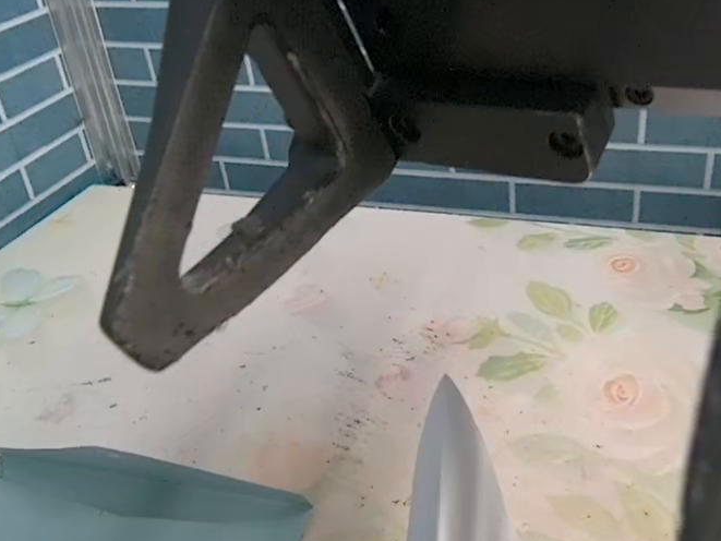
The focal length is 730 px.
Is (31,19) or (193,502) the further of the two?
(31,19)

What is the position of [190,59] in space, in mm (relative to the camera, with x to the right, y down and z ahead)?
(-29, -34, 129)

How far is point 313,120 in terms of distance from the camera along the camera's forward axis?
0.515 ft

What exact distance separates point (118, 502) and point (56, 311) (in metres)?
0.233

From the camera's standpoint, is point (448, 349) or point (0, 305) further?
point (0, 305)

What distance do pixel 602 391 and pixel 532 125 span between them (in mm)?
377

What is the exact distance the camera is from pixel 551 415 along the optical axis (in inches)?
18.63

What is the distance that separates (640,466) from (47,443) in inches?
15.30

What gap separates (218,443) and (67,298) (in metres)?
0.244

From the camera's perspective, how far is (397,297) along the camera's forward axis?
603 mm

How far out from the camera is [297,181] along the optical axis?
0.529 feet

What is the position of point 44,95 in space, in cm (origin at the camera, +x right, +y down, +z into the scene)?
(-32.9, -17.2, 81.0)

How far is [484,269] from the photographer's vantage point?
0.619m

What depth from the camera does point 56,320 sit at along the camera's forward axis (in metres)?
0.640

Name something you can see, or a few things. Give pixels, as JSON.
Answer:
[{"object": "folded white paper letter", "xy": [461, 526]}]

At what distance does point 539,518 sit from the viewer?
16.12 inches

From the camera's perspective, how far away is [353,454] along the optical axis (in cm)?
47.1

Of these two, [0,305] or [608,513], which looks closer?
[608,513]
